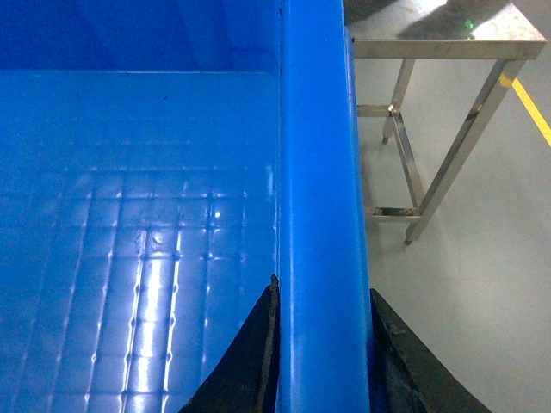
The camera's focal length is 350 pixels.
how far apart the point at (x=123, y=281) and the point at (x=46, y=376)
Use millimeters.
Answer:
67 mm
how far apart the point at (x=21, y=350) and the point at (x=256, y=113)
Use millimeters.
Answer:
218 mm
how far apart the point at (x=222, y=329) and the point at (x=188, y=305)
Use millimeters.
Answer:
26 mm
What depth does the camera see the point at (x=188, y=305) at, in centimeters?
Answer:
21.7 cm
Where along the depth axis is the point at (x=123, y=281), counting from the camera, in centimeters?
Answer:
22.1 cm
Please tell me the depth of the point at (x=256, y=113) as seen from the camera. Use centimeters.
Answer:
26.3 cm
